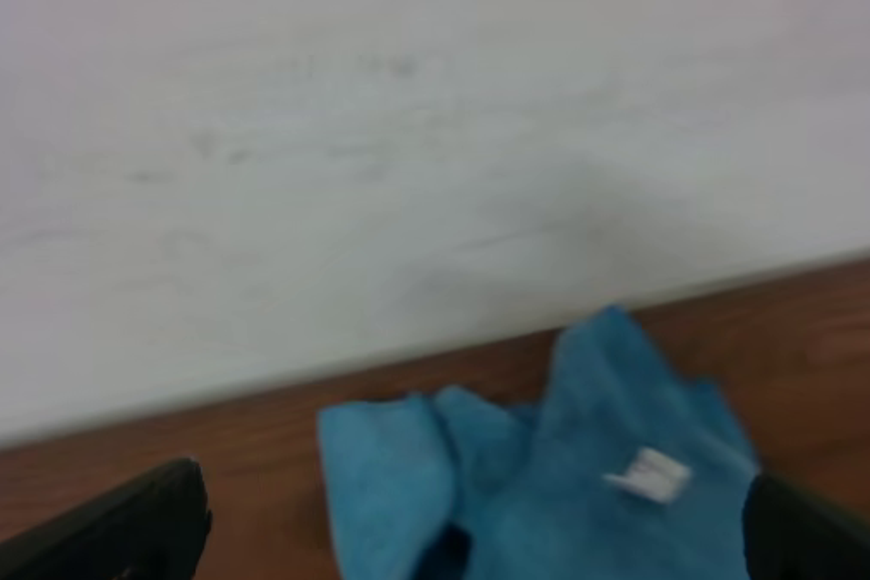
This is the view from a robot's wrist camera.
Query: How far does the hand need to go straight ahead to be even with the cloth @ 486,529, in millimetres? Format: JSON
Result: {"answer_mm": 102}
